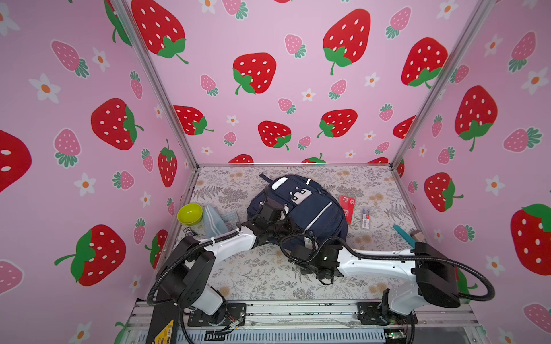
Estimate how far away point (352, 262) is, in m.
0.527
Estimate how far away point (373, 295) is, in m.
0.799
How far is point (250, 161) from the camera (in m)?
1.267
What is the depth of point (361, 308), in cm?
77.0
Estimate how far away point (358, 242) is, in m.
0.937
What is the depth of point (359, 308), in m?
0.765
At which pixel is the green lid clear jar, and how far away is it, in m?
(195, 214), 0.978 m
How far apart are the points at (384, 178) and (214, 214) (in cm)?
92.9
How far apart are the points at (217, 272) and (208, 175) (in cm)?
56.3
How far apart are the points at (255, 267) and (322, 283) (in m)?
0.301
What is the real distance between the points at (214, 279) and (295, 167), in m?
0.711
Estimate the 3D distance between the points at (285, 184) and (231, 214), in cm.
30.6
